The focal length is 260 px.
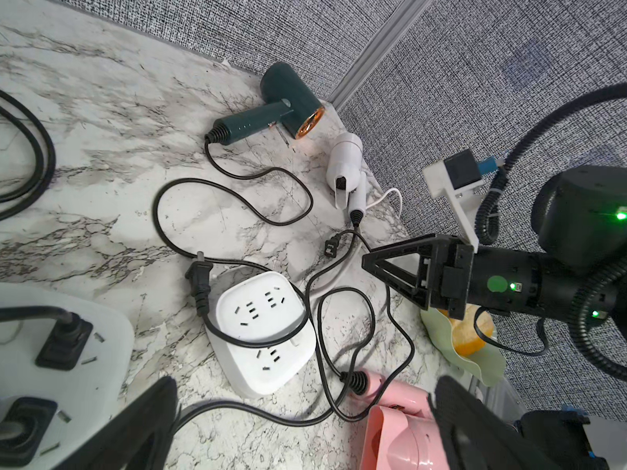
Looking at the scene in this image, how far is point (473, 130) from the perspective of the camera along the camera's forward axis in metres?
0.61

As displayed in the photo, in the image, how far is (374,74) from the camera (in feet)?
2.35

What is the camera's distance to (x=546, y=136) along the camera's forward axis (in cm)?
54.1

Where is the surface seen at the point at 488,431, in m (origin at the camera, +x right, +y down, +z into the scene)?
(0.043, 0.045, 0.066)

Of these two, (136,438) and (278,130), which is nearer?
(136,438)

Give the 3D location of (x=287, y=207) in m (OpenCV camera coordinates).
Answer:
(-0.040, -0.038, 0.396)

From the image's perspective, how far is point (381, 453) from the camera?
0.26 meters

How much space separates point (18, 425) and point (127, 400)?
69 millimetres

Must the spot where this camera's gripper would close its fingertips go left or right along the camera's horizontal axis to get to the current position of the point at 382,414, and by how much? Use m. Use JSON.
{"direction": "right", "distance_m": 0.074}

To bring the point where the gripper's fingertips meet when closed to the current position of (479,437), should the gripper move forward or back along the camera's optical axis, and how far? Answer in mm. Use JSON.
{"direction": "back", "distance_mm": 27}

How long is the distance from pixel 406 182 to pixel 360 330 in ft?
1.49

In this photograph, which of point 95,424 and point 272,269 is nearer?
point 95,424

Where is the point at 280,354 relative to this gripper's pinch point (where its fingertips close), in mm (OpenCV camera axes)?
(-26, 53, 148)

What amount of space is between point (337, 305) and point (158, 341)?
0.23m

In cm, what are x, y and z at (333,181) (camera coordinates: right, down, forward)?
(3.5, -8.8, 47.0)

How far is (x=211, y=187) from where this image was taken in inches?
12.42

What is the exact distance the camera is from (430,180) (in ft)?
0.81

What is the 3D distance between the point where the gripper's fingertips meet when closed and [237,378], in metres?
0.15

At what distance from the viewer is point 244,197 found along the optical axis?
34.4cm

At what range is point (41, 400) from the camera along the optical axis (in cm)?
13.2

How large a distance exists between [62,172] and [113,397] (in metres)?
0.18

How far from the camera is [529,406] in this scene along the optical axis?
0.63m

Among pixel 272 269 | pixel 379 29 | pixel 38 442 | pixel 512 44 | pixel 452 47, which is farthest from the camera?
pixel 379 29

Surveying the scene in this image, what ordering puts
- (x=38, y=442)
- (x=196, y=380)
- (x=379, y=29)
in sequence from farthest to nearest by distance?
(x=379, y=29) > (x=196, y=380) > (x=38, y=442)

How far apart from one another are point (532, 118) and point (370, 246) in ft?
1.33

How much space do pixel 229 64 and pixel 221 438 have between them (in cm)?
53.1

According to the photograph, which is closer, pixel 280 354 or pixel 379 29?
pixel 280 354
